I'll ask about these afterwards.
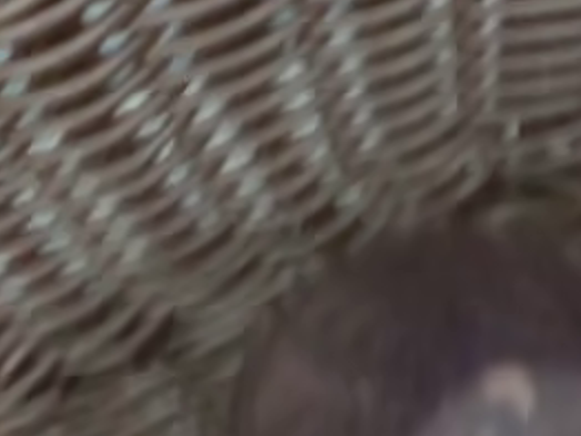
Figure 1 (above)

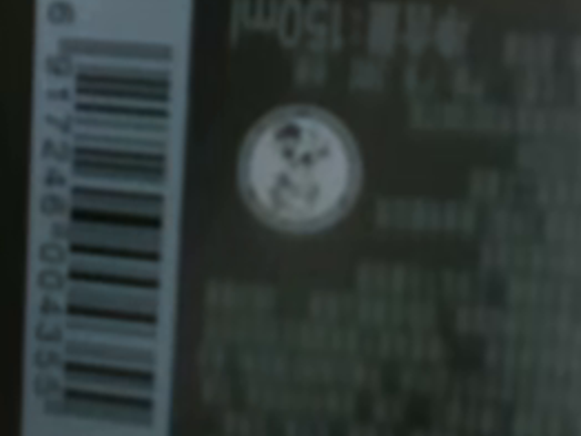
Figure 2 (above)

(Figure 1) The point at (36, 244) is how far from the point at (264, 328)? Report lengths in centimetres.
approx 4.1 cm
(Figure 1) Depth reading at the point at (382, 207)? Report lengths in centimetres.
It's 22.6 cm away.
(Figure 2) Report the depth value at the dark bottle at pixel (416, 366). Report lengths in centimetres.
Roughly 9.2 cm from the viewpoint.
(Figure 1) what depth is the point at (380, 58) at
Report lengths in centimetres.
The depth is 20.1 cm.
